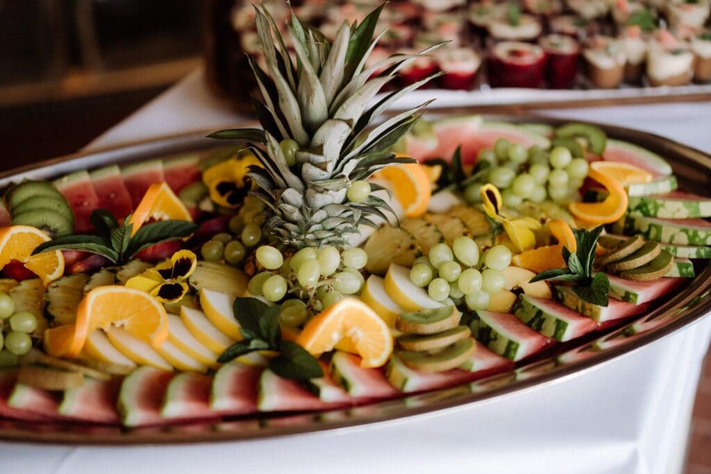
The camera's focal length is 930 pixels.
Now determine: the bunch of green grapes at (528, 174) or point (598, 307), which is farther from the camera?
bunch of green grapes at (528, 174)
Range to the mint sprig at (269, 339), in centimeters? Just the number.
66.8
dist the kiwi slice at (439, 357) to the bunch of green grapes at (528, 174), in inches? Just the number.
10.1
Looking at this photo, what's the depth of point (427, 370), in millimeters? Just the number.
651
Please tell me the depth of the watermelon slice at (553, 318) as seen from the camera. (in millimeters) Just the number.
689
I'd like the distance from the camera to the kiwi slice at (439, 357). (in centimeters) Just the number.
65.7
